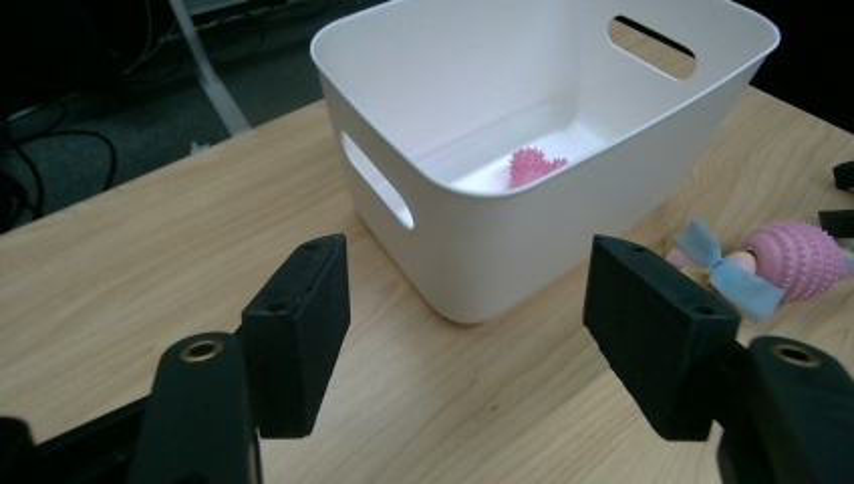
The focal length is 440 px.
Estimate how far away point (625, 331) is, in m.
0.088
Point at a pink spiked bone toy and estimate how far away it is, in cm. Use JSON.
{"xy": [790, 261], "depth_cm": 28.5}
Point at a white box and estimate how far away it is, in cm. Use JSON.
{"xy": [464, 81], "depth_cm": 37.6}
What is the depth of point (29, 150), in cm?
135.8
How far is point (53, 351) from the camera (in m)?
0.298
